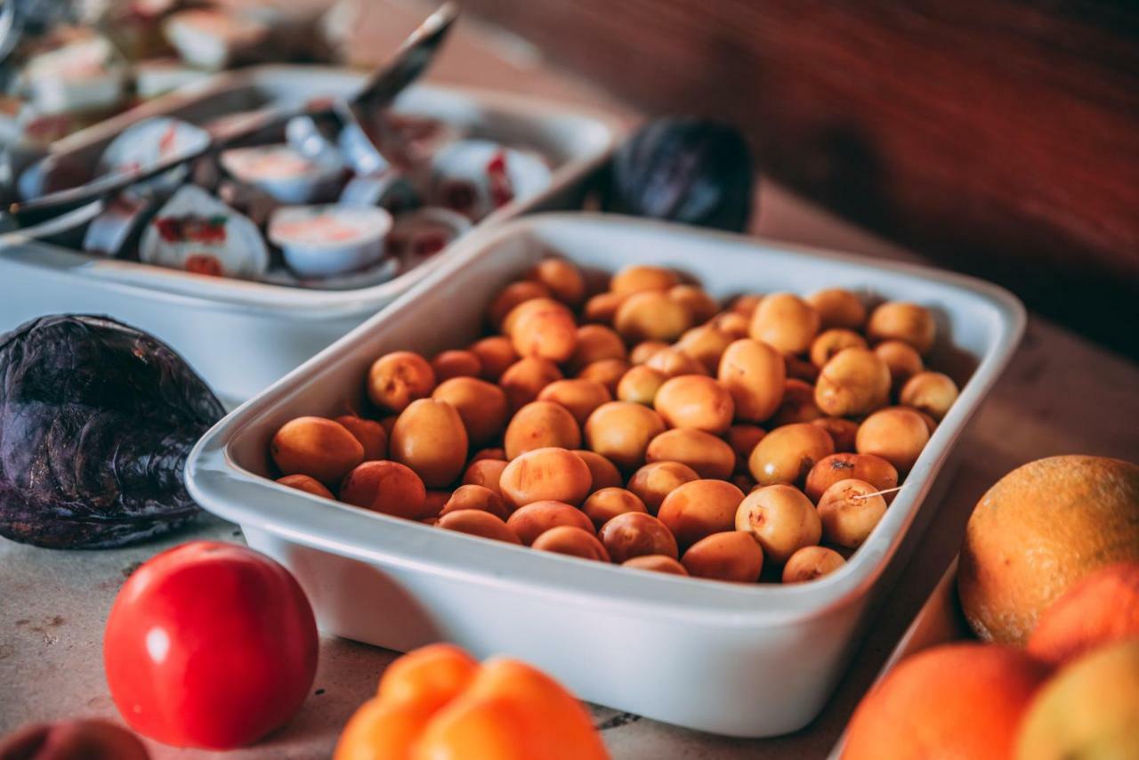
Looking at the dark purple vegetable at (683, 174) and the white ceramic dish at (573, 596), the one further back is the dark purple vegetable.
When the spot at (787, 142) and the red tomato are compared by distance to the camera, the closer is the red tomato.
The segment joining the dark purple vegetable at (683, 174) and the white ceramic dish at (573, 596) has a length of 41.2 centimeters.
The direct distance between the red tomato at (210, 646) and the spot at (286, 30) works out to 67.3 centimeters.
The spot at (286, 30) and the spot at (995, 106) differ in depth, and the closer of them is the spot at (995, 106).
